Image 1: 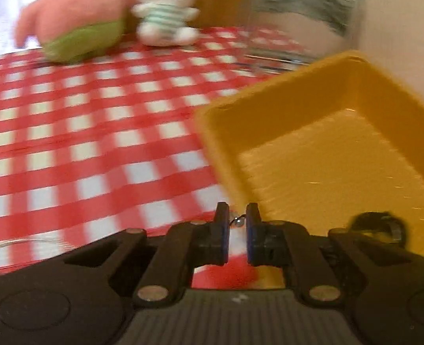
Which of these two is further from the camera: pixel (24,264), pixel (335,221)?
pixel (335,221)
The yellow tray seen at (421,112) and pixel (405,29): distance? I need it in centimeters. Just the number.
26.7
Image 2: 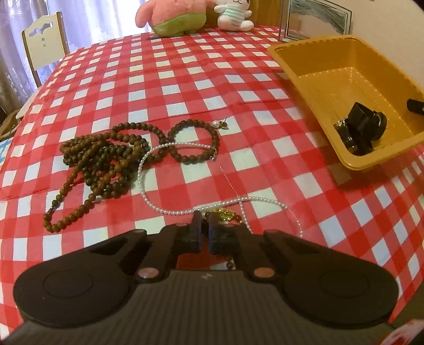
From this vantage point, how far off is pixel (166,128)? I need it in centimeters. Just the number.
23.3
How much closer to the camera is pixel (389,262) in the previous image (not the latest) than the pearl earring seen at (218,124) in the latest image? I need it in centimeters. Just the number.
16.4
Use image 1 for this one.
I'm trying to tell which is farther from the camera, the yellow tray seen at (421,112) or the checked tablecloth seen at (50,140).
checked tablecloth
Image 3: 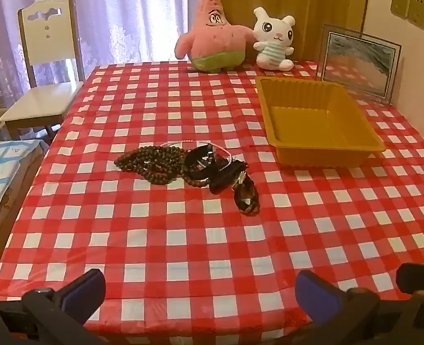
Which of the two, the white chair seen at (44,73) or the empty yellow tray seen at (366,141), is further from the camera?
white chair
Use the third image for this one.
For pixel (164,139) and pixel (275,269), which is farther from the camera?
pixel (164,139)
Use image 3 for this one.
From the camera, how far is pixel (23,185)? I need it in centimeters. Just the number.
95.6
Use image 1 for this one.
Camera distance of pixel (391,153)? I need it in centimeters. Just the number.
26.8
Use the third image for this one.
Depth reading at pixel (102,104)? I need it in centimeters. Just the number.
68.5
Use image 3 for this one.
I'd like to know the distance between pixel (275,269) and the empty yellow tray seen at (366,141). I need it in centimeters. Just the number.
31.2
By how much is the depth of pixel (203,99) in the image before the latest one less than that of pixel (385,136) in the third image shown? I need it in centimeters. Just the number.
33.5
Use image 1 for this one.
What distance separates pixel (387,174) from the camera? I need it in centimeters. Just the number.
25.7
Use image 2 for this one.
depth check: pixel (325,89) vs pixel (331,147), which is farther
pixel (325,89)
